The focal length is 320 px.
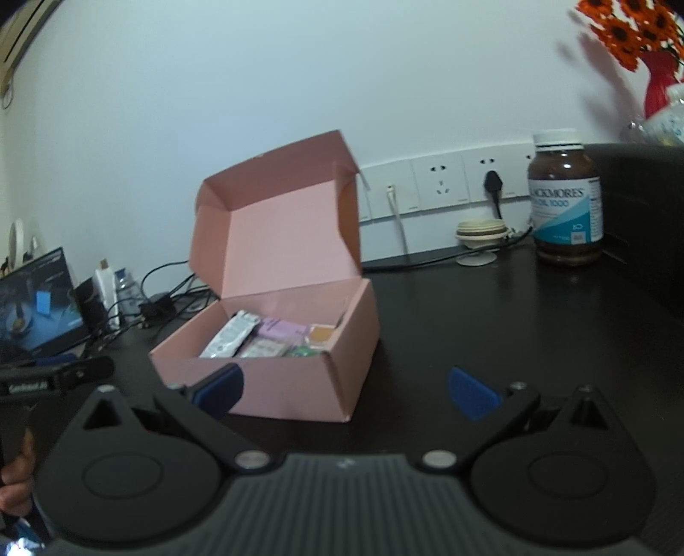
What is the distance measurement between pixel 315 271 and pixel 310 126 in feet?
1.109

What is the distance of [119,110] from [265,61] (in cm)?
43.9

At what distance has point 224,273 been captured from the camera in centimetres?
34.2

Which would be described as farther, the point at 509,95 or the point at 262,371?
the point at 509,95

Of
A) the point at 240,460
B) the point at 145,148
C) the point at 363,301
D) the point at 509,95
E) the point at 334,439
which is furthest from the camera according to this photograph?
the point at 145,148

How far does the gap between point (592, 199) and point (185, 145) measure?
71.6 cm

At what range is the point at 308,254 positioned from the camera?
30.6 centimetres

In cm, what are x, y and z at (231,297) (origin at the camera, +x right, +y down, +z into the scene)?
(-12.2, 0.5, 33.0)

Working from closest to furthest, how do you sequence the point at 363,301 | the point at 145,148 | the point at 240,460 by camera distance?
the point at 240,460 → the point at 363,301 → the point at 145,148

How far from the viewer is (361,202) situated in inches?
20.73

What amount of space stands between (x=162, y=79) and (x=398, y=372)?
75.8 cm

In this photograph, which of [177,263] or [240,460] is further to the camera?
[177,263]

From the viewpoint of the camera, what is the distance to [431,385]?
0.213 metres

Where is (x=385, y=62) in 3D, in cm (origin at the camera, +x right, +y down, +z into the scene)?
(7.0, -38.8, 42.9)

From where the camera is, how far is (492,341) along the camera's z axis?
23.9 centimetres

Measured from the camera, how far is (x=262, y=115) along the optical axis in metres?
0.508

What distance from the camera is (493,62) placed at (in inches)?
15.15

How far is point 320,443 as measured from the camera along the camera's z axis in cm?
18.7

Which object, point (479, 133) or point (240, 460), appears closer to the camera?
point (240, 460)

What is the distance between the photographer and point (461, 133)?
17.70 inches

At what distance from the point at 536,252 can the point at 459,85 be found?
0.992 ft

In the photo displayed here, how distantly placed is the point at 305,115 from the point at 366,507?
0.573m

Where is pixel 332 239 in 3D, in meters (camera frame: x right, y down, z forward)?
(-0.011, -0.051, 0.300)
